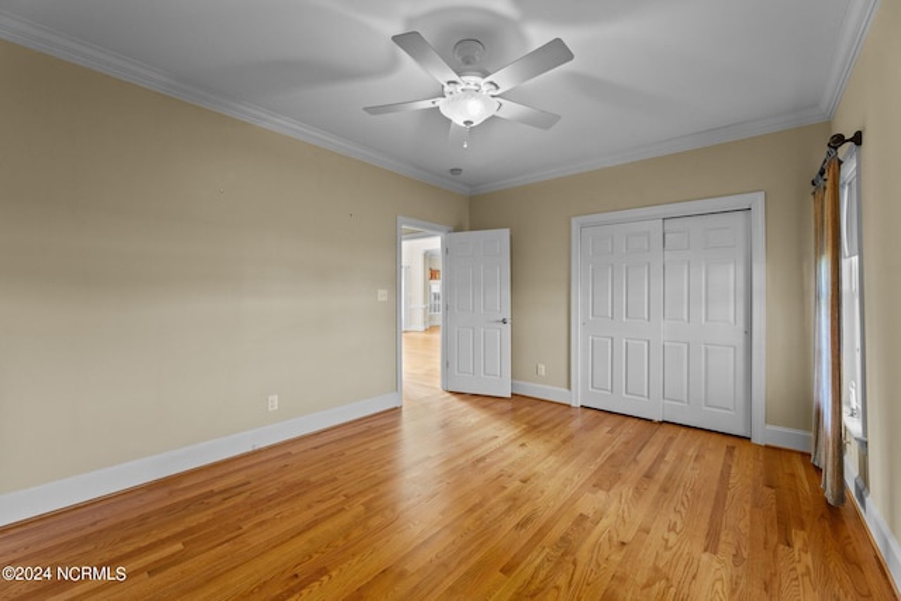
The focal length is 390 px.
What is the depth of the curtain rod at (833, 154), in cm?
222.9
